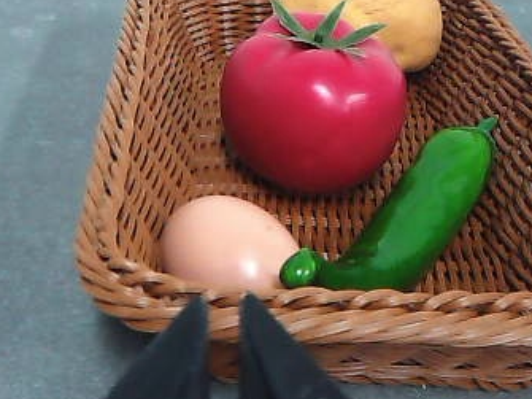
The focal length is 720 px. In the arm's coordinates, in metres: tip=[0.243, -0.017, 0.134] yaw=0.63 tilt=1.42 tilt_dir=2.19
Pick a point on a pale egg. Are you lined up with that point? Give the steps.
Pale egg: pixel (227, 244)
Going straight down, the gripper lands: below the picture
Offset right in the picture ≈ 0.003 m
Offset up in the picture ≈ 0.101 m
Picture right, in the arm's axes = (cos(yaw), sin(yaw)) = (cos(0.63), sin(0.63)) = (0.808, 0.589)
Picture up, in the arm's axes = (-sin(yaw), cos(yaw)) = (-0.589, 0.808)
Move = offset right × picture right + offset up × picture up = 0.003 × (0.808, 0.589) + 0.101 × (-0.589, 0.808) = (-0.057, 0.083) m
New position = tip + move = (0.243, -0.017) + (-0.057, 0.083) = (0.186, 0.066) m
Length of the move = √((-0.057)² + 0.083²) = 0.101 m
Lined up (within 0.02 m)? 0.101 ≥ 0.02, so no
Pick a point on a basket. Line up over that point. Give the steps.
Basket: pixel (135, 113)
Going straight down, the gripper lands: below the picture
Offset right in the picture ≈ -0.035 m
Offset up in the picture ≈ 0.161 m
Picture right, in the arm's axes = (cos(yaw), sin(yaw)) = (cos(0.63), sin(0.63)) = (0.808, 0.589)
Picture up, in the arm's axes = (-sin(yaw), cos(yaw)) = (-0.589, 0.808)
Move = offset right × picture right + offset up × picture up = -0.035 × (0.808, 0.589) + 0.161 × (-0.589, 0.808) = (-0.123, 0.109) m
New position = tip + move = (0.243, -0.017) + (-0.123, 0.109) = (0.120, 0.092) m
Length of the move = √((-0.123)² + 0.109²) = 0.164 m
Lined up already (within 0.02 m)? 0.164 ≥ 0.02, so no
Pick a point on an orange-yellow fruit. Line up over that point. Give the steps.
Orange-yellow fruit: pixel (375, 7)
Going straight down, the gripper lands: below the picture
Offset right in the picture ≈ 0.081 m
Offset up in the picture ≈ 0.272 m
Picture right, in the arm's axes = (cos(yaw), sin(yaw)) = (cos(0.63), sin(0.63)) = (0.808, 0.589)
Picture up, in the arm's axes = (-sin(yaw), cos(yaw)) = (-0.589, 0.808)
Move = offset right × picture right + offset up × picture up = 0.081 × (0.808, 0.589) + 0.272 × (-0.589, 0.808) = (-0.095, 0.267) m
New position = tip + move = (0.243, -0.017) + (-0.095, 0.267) = (0.148, 0.250) m
Length of the move = √((-0.095)² + 0.267²) = 0.283 m
Lined up already (within 0.02 m)? 0.283 ≥ 0.02, so no
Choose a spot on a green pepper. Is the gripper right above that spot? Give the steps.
Green pepper: pixel (407, 216)
Going straight down, the gripper lands: below the picture
Offset right in the picture ≈ 0.073 m
Offset up in the picture ≈ 0.135 m
Picture right, in the arm's axes = (cos(yaw), sin(yaw)) = (cos(0.63), sin(0.63)) = (0.808, 0.589)
Picture up, in the arm's axes = (-sin(yaw), cos(yaw)) = (-0.589, 0.808)
Move = offset right × picture right + offset up × picture up = 0.073 × (0.808, 0.589) + 0.135 × (-0.589, 0.808) = (-0.021, 0.152) m
New position = tip + move = (0.243, -0.017) + (-0.021, 0.152) = (0.222, 0.135) m
Length of the move = √((-0.021)² + 0.152²) = 0.153 m
Lined up (within 0.02 m)? 0.153 ≥ 0.02, so no
